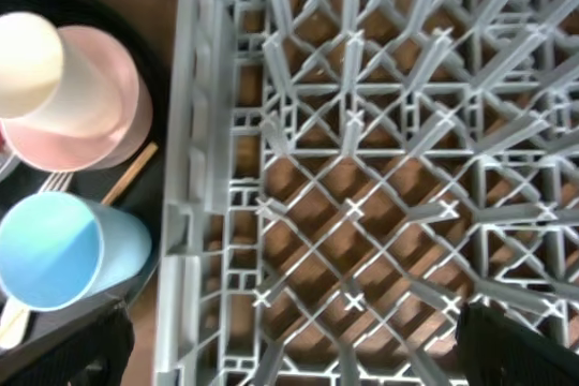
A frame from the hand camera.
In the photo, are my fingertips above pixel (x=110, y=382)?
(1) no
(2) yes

2

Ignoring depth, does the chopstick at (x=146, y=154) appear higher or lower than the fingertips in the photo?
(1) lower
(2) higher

2

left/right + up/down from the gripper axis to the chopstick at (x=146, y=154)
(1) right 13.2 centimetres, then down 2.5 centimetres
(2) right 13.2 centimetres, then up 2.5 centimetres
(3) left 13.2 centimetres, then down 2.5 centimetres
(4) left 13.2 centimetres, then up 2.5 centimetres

3

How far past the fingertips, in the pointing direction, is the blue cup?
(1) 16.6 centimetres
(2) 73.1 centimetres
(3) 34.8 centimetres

1

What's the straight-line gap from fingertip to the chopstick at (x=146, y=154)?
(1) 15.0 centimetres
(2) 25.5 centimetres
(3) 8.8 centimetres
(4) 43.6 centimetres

2

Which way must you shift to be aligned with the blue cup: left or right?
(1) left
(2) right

1

